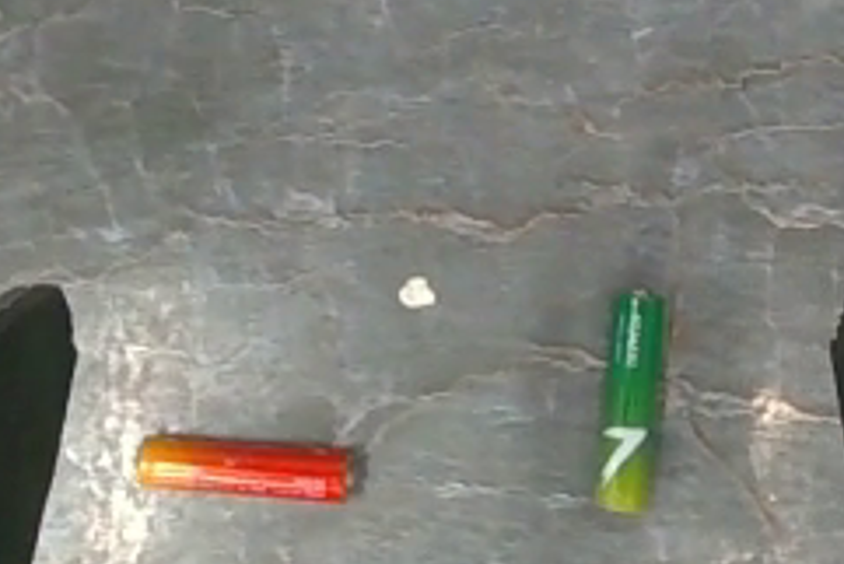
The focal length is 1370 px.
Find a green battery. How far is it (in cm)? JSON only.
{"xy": [639, 404], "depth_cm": 27.0}
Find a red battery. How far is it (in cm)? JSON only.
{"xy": [246, 464], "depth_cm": 27.5}
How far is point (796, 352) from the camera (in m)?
0.28
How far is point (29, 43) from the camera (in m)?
0.30
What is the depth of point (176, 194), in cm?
29.2
